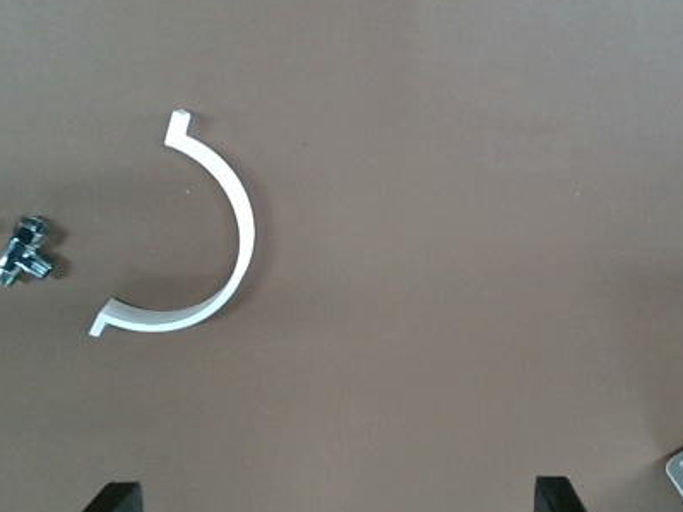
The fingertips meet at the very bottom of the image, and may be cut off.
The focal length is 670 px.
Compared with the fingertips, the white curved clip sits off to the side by 20 cm left.
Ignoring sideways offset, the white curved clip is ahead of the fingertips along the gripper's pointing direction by 37 cm.
